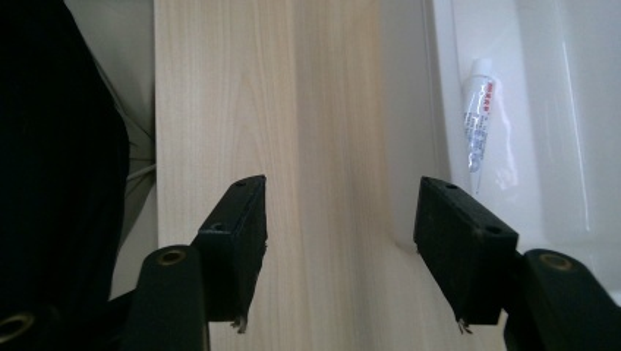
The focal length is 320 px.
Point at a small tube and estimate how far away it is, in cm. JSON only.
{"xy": [478, 116], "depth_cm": 25.2}
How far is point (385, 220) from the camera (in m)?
0.242
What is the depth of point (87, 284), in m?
0.296
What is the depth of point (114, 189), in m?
0.303
